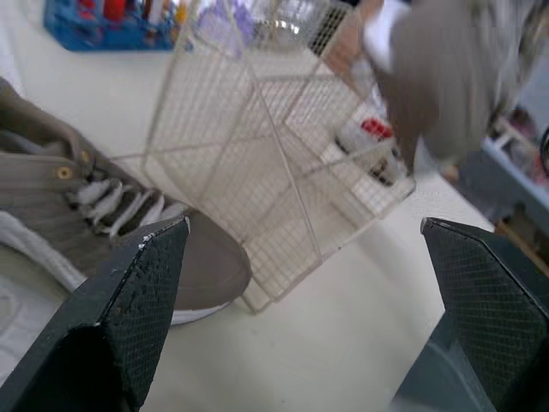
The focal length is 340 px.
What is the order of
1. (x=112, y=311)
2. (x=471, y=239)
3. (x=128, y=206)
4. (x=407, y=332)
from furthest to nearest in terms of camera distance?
(x=407, y=332) → (x=128, y=206) → (x=471, y=239) → (x=112, y=311)

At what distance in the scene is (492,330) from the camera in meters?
0.069

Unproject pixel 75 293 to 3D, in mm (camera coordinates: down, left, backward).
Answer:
(16, 37, -62)

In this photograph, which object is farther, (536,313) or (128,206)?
(128,206)

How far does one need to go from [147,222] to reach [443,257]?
21.9 cm

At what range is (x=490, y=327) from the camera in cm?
7.0

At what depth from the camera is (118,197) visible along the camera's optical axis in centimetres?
26.5

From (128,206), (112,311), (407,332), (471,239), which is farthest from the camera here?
(407,332)

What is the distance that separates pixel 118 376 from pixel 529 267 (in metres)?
0.082

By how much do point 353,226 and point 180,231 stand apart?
44.2 centimetres

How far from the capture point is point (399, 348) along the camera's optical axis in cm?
40.4

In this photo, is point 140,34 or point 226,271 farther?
point 140,34

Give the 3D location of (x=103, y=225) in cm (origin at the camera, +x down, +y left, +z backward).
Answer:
(1.5, 12.5, -24.6)

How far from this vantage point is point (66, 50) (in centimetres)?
45.7

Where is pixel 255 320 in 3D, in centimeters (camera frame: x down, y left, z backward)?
(11.2, 1.9, -32.6)

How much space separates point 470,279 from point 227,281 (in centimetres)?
22.6

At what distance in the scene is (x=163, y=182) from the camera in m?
0.369

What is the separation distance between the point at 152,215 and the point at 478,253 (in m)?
0.245

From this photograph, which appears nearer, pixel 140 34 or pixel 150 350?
pixel 150 350

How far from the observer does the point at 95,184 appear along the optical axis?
259 mm

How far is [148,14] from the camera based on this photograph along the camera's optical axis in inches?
19.86

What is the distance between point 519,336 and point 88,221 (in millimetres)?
254

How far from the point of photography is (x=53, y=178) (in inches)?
9.17
